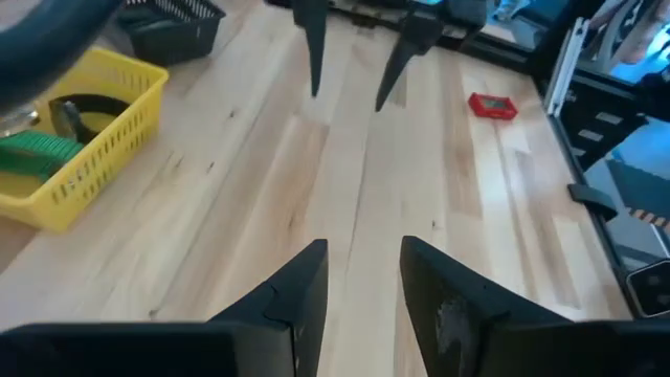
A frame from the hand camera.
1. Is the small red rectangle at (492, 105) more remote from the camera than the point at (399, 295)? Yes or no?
yes
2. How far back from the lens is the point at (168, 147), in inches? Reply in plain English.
The point at (168, 147) has a depth from the camera of 12.1 in.
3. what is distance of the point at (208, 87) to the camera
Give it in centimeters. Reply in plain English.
The point at (208, 87) sits 37.2 cm from the camera.
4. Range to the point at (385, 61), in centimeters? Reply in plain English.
Looking through the camera, the point at (385, 61) is about 50.1 cm away.
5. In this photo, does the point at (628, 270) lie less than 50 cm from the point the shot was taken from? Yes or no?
yes
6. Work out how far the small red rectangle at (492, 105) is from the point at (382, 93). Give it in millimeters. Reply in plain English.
A straight line from the small red rectangle at (492, 105) to the point at (382, 93) would be 265 mm long.
